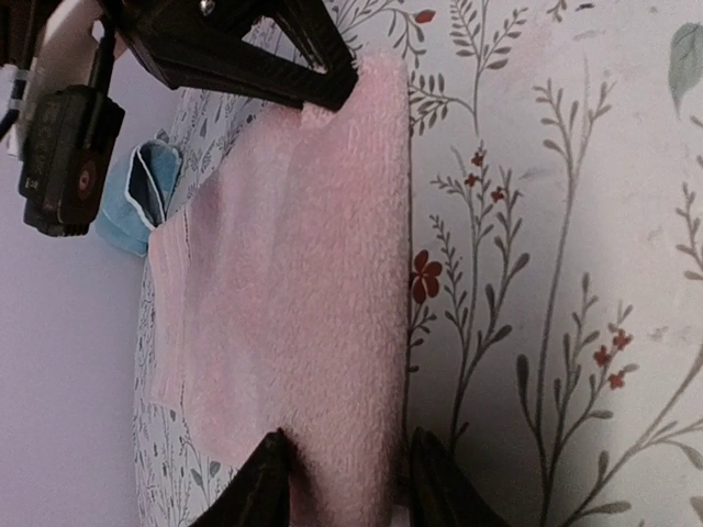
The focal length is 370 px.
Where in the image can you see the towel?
(298, 276)

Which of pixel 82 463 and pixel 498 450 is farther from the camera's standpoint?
pixel 82 463

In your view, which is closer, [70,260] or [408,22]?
[408,22]

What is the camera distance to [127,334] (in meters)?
0.45

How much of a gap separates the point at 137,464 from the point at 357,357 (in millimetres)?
468

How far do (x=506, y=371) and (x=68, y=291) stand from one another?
1.724ft

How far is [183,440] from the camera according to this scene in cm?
24.6

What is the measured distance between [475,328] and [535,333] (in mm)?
17

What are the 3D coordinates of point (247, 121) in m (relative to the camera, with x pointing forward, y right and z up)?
(0.241, -0.070, 0.095)

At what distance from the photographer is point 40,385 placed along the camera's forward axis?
0.36 meters

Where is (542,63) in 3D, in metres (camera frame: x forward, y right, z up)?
(0.085, 0.054, 0.054)

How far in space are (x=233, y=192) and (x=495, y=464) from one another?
16.2cm

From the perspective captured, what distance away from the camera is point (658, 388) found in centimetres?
5.4

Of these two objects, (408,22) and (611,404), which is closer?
(611,404)

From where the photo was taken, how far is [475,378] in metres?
0.09

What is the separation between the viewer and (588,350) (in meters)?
0.07

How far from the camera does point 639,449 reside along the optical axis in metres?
0.05

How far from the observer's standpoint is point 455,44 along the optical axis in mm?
110
